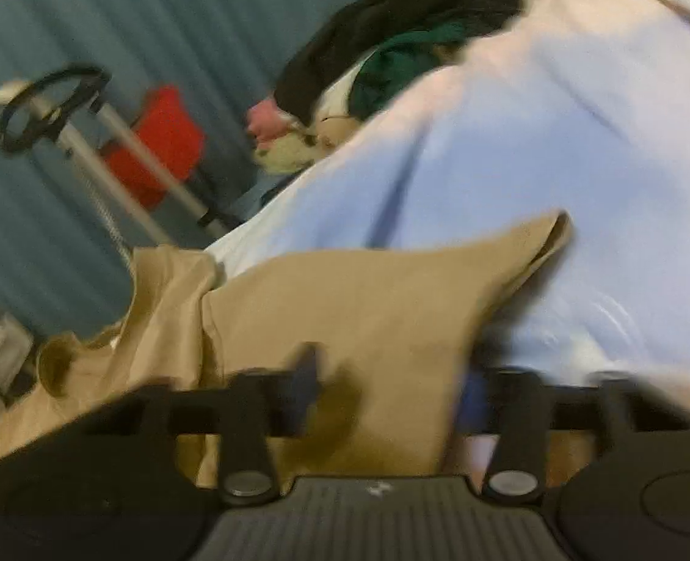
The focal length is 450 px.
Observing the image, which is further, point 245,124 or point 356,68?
point 245,124

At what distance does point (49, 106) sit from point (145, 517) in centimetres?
98.4

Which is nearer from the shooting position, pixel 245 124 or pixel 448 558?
pixel 448 558

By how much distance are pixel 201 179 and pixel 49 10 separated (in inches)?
30.92

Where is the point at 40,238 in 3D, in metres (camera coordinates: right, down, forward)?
(-1.147, -0.132, 1.418)

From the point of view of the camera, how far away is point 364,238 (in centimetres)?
22.4

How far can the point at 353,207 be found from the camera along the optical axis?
9.50 inches

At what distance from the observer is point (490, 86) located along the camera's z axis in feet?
0.777

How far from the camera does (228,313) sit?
0.620ft

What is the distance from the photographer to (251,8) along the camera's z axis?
3.816 ft

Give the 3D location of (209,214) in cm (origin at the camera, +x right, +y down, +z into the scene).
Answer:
(-34.6, -16.3, 110.6)

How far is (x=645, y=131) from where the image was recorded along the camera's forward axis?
14.6cm

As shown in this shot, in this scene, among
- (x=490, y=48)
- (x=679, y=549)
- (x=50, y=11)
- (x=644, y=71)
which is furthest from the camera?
(x=50, y=11)

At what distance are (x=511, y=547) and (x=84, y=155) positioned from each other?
97.3 cm

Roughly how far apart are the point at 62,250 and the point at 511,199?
1704 mm

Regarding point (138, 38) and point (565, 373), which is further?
point (138, 38)

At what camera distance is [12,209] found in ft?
4.400

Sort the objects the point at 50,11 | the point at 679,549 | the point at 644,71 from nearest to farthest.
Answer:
the point at 679,549 < the point at 644,71 < the point at 50,11

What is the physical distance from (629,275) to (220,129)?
138.8 cm

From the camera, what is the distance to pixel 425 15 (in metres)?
0.860

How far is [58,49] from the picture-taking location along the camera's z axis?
1.096m

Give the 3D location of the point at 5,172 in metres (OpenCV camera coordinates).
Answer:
(-1.241, -0.356, 1.268)

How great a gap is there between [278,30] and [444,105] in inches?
46.57
